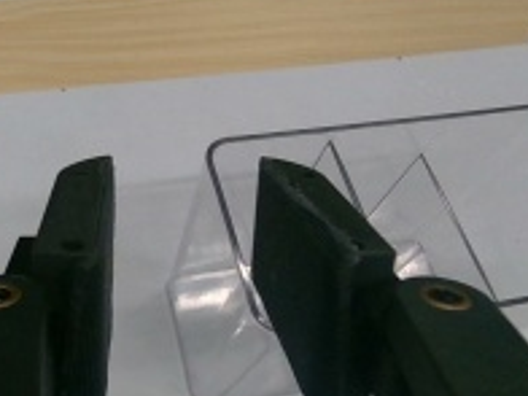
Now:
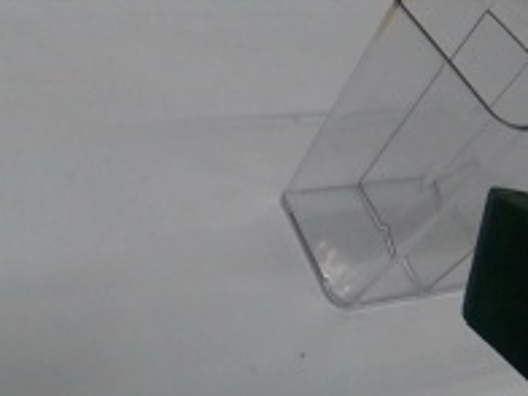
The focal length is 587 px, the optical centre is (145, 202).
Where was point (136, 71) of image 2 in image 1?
[178, 190]
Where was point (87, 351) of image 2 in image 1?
out of view
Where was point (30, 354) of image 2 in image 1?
out of view
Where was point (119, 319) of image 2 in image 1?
out of view
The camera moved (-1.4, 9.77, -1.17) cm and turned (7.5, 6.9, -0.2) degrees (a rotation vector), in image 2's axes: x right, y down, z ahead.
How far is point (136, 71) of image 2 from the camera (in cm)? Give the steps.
Same point in image 1: (178, 190)
Lens distortion: small
With the camera's turn undone = (178, 190) rotated by (-7.5, -6.9, 0.2) degrees = (107, 267)
Parallax in y = 267 - 71 = 196 px
Pixels from centre = 267 - 202 = 65 px
Depth = (focal length * move down - pixels from centre * move ahead) / parallax = (587 * 9.77 - 65 * (-1.17)) / 196 = (5734.99 - (-76.05)) / 196 = 5811.04 / 196 = 29.6 cm
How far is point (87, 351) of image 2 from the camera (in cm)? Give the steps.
Same point in image 1: out of view, so can't triangulate
Depth by eye: about 20.0 cm
